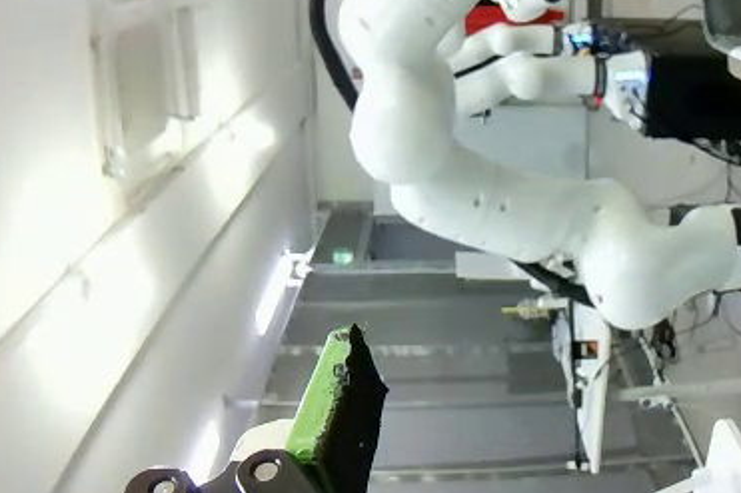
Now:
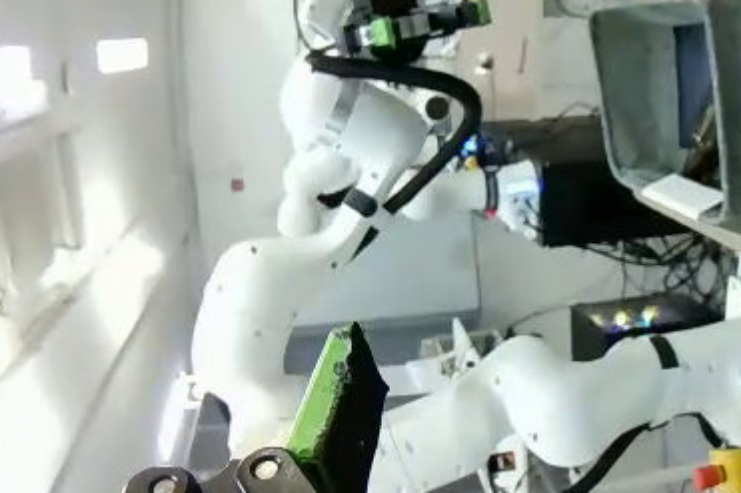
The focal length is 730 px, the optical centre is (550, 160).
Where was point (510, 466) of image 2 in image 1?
[592, 354]
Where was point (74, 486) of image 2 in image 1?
[165, 346]
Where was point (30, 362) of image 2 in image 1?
[134, 223]
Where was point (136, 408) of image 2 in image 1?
[236, 279]
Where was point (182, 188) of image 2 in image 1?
[301, 72]
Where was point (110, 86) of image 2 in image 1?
out of view
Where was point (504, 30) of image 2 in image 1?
out of view
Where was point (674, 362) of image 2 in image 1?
out of view
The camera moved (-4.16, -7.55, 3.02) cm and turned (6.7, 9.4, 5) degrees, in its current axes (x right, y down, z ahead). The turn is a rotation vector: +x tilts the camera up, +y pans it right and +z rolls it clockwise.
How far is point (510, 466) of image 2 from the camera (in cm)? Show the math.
In image 1: (592, 354)
Lens distortion: too large to triangulate
Estimated depth ~ 216.6 cm
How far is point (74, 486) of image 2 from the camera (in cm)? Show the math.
In image 1: (165, 346)
Lens distortion: too large to triangulate
Estimated depth ~ 246.6 cm
